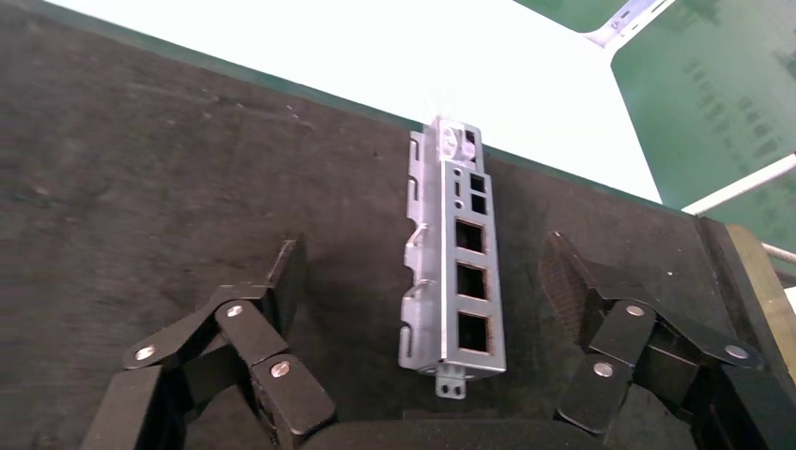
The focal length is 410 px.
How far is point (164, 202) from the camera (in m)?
0.15
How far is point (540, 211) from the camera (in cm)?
23.6
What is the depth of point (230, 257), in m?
0.15
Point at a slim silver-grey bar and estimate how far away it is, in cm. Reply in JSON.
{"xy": [453, 258], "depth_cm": 16.6}
